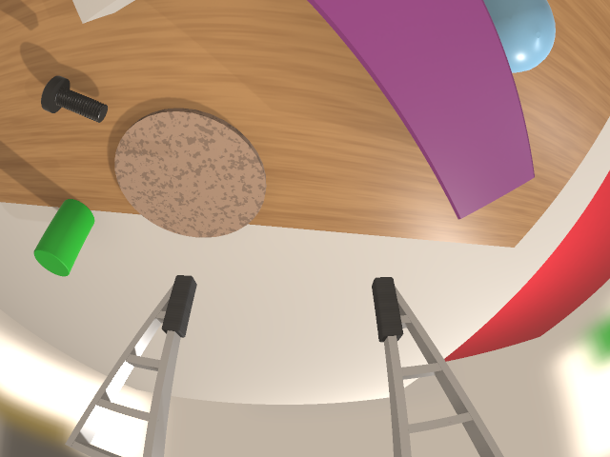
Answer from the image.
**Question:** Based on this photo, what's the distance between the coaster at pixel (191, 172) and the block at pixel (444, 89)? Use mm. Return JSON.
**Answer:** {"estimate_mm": 129}

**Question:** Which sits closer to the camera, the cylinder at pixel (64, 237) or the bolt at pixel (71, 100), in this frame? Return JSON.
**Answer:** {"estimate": "bolt"}

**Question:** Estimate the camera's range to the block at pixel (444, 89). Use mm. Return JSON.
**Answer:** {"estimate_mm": 66}

